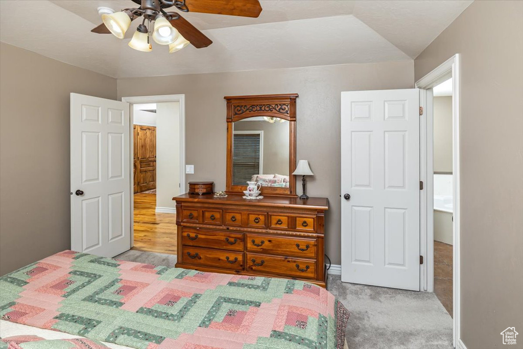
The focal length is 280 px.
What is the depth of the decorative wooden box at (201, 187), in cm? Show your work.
Edge pixels: (188, 187), (214, 187)
Actual size ≈ 30.8 cm
Size in the image = 214 - 188 = 26 px
Distance = focal length · actual size / size in the image = 280 · 30.8 / 26 = 331.7 cm
